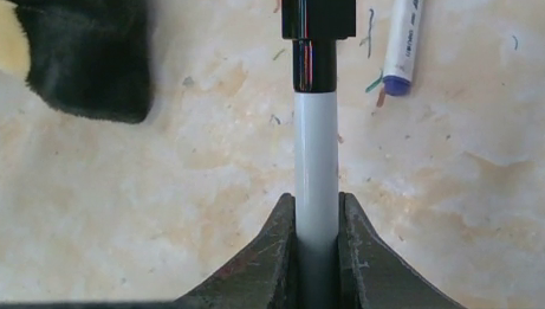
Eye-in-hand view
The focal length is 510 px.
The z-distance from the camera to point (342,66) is 243 mm.
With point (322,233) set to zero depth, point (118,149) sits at 192 mm.
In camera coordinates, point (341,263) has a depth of 96 mm.
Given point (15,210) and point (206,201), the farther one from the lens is point (15,210).
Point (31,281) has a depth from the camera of 316 mm.
